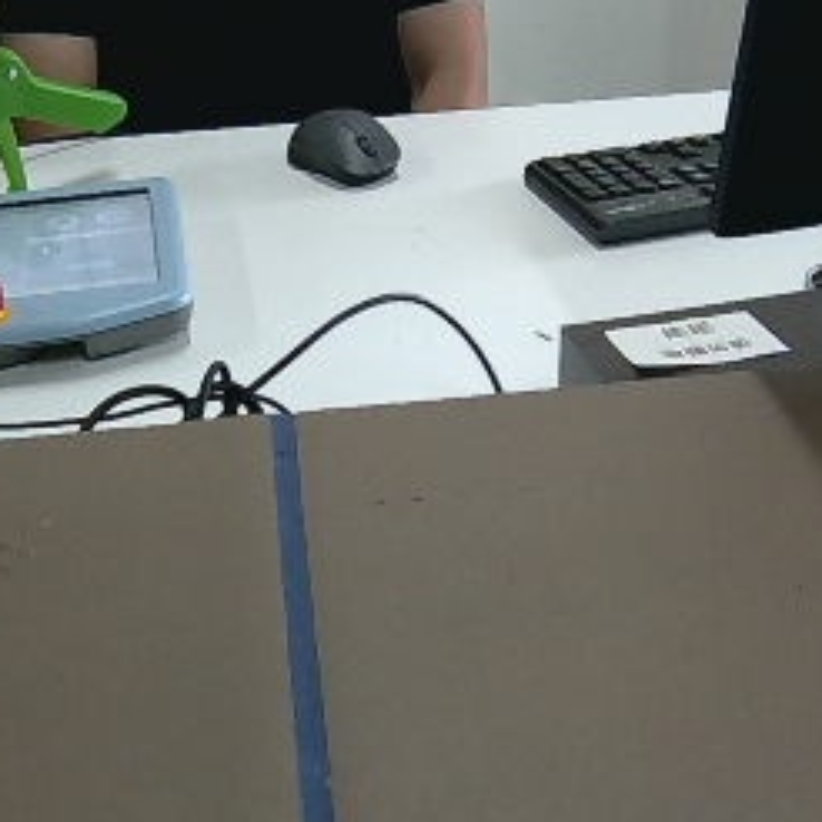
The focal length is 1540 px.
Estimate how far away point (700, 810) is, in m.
0.45
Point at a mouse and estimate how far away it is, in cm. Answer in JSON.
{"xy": [335, 142], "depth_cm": 118.7}
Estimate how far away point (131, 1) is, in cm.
146.3
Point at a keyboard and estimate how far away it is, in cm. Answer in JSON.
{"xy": [619, 192], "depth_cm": 109.6}
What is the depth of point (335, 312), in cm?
97.7
